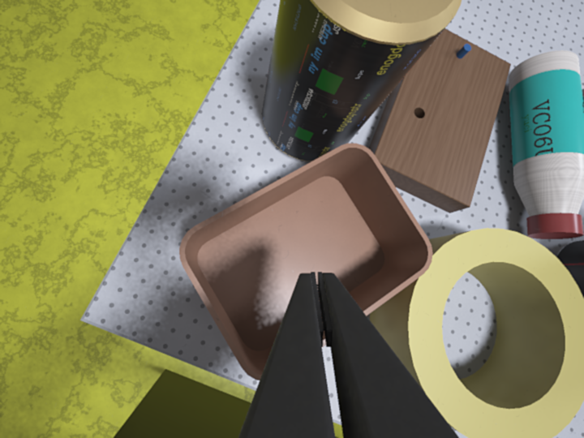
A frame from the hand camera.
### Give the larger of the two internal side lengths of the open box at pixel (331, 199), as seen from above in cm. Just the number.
10.8

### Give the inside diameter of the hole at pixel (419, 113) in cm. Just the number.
0.8

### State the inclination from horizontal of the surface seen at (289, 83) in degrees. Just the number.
90

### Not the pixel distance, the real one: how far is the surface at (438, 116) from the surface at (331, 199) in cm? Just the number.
9.6

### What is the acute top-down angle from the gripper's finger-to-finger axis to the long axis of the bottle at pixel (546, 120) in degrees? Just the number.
84

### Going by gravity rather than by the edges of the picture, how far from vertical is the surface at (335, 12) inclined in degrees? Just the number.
45

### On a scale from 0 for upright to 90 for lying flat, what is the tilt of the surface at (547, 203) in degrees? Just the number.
29

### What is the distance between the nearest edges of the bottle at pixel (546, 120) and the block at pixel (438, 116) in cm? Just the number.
0.5

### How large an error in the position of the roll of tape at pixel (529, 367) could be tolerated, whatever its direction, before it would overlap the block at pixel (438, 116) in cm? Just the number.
1.9

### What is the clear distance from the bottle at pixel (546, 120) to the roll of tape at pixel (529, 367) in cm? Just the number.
2.5

